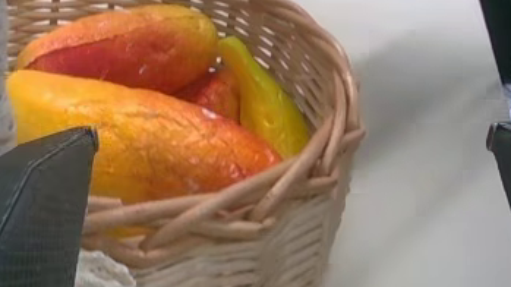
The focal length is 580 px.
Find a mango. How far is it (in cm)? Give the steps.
Pixel: (155, 47)
Endpoints: (52, 30), (214, 55)
Apparent size = sqrt((214 - 52)**2 + (55 - 30)**2) = 164 px
Physical size ~ 7.5 cm
Distance = focal length * physical size / apparent size = 580 * 7.5 / 164 = 26.5 cm
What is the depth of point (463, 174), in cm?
33.4
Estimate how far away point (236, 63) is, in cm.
28.3
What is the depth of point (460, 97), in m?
0.404
